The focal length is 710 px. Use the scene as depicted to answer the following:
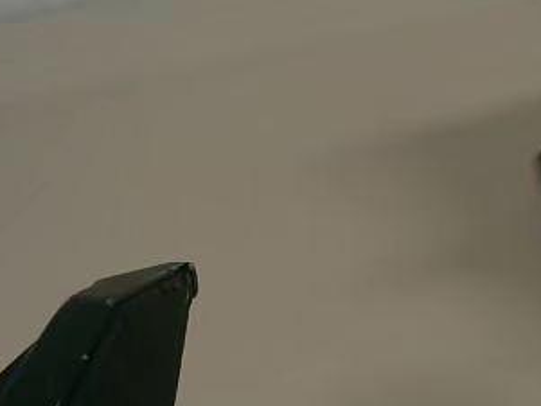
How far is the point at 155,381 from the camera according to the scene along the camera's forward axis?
0.281 ft

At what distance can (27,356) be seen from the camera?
0.07 metres

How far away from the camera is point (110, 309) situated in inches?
3.04

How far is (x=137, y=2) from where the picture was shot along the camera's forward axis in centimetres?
44.3

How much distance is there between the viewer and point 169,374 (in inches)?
3.61

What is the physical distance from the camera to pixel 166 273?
0.09 m

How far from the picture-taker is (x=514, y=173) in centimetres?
25.4

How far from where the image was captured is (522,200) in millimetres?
245
